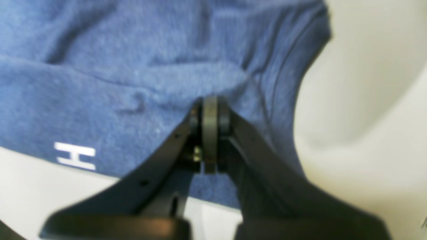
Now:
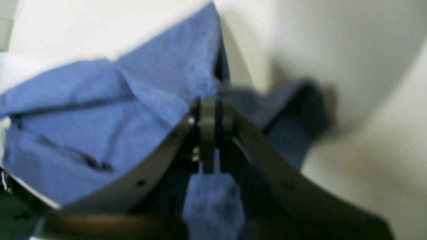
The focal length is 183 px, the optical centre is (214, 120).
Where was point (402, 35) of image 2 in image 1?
[398, 68]
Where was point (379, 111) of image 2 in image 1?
[375, 126]
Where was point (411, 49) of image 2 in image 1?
[402, 81]
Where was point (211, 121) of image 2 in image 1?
moved
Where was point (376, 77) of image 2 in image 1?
[377, 97]
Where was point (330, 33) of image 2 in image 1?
[349, 50]
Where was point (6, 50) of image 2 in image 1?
out of view
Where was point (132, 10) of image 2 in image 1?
out of view
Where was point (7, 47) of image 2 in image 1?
out of view
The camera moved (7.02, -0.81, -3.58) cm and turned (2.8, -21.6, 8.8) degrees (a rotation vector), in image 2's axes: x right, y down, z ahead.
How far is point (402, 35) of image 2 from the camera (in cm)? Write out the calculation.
Same point in image 1: (398, 68)
Lens distortion: too large to triangulate
Estimated depth ≈ 13.0 cm
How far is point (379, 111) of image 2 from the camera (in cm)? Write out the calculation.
Same point in image 1: (375, 126)
Lens distortion: small
Corrected for the turn = (375, 126) rotated by (-2.8, 21.6, -8.8) degrees = (571, 93)
Shift in x = 571 − 379 = 192 px
Pixels from centre = 571 − 214 = 357 px
Depth = (focal length × move right − pixels from centre × move ahead) / shift = (183 × 7.02 − 357 × (-3.58)) / 192 = (1284.66 − (-1278.06)) / 192 = 2562.72 / 192 = 13.3 cm
